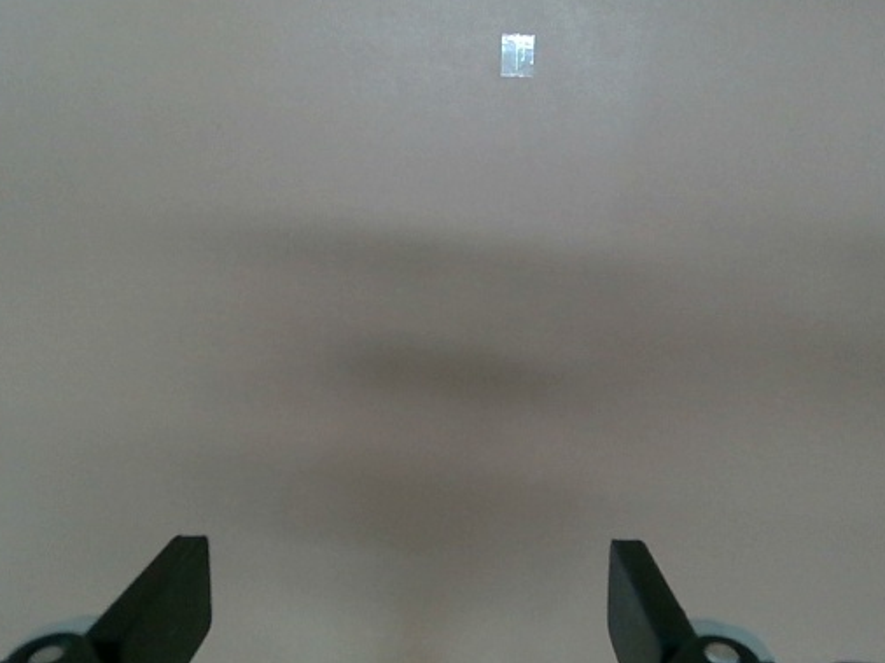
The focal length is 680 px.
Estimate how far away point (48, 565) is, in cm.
63.9
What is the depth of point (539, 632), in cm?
62.9
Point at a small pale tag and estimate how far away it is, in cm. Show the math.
Pixel: (520, 55)
Edge pixels: (517, 34), (517, 77)
Size in pixels = 77 − 34 = 43 px
Real size ≈ 3.1 cm
Depth = focal length × real size / size in pixels = 680 × 3.1 / 43 = 49.0 cm
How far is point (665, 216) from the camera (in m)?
0.530
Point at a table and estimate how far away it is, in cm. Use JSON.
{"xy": [408, 569], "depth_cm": 61.7}
